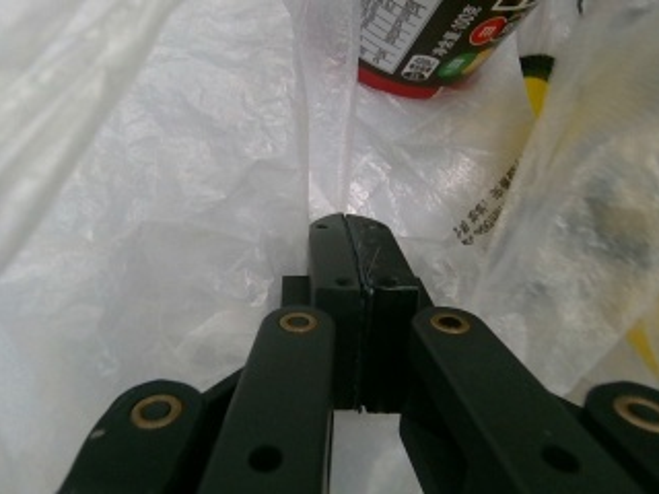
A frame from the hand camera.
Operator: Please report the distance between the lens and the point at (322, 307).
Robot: 8.1 cm or so.
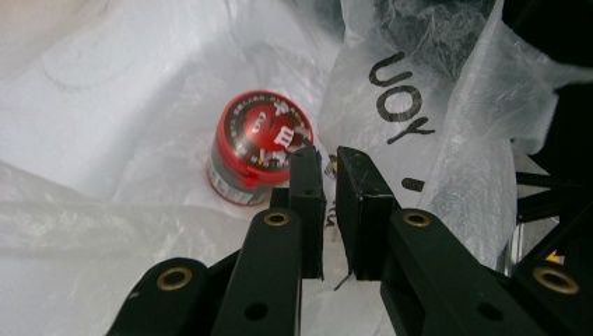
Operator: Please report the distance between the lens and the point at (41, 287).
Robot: 18.8 cm or so.
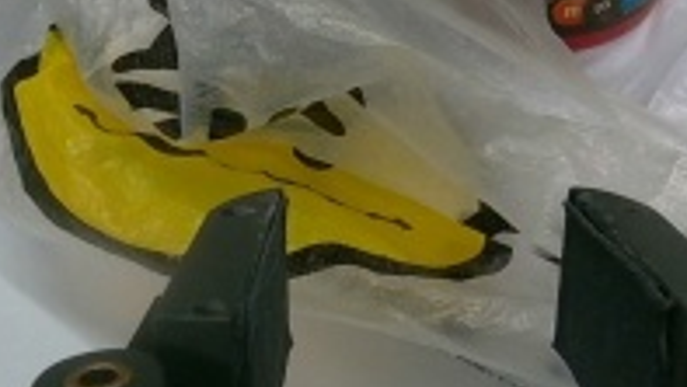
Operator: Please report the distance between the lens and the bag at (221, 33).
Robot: 12.8 cm or so.
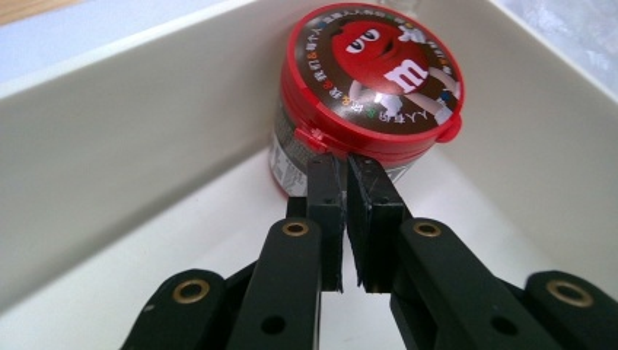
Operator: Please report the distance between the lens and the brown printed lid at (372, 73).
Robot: 12.6 cm or so.
